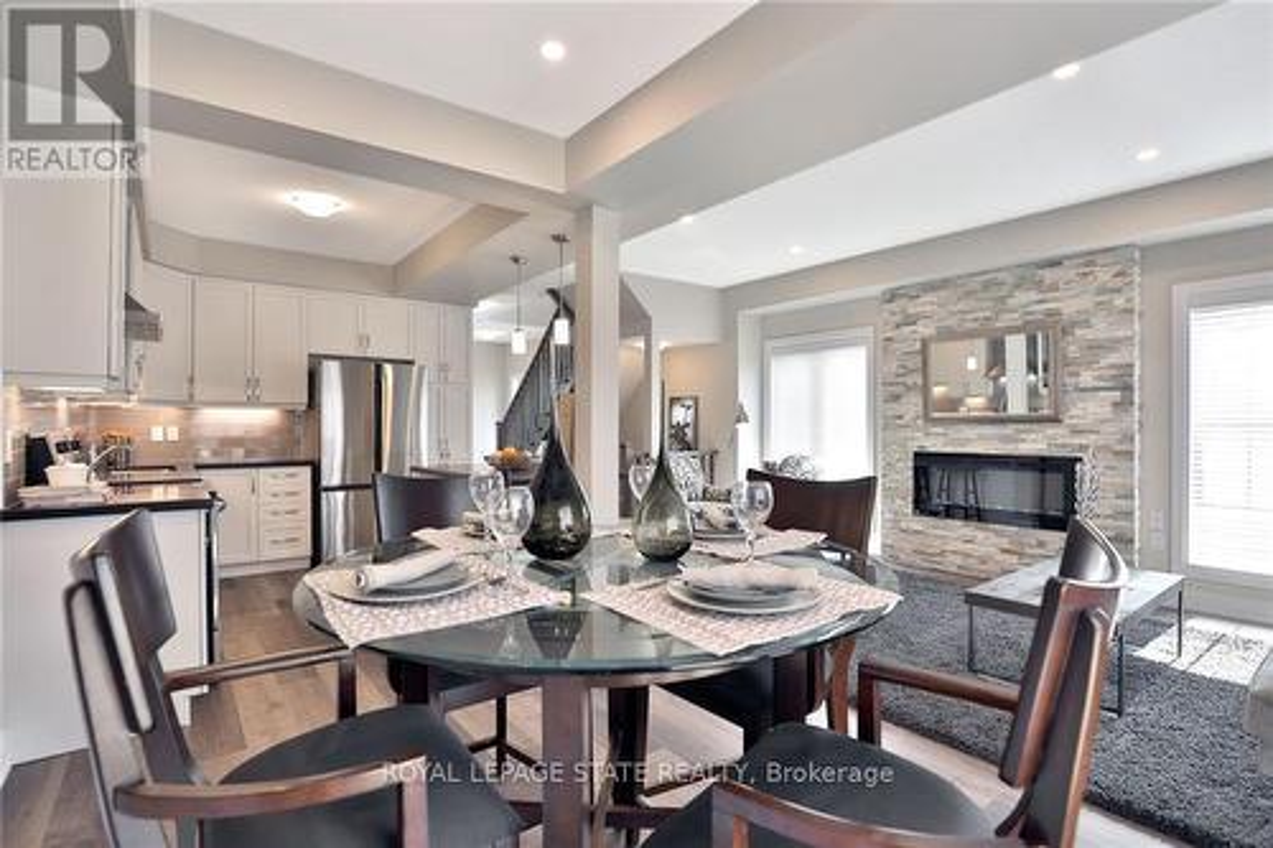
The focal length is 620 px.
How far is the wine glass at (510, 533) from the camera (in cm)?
141.5
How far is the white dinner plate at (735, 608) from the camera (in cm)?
118.4
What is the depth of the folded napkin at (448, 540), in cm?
183.6
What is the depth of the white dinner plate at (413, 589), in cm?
127.0
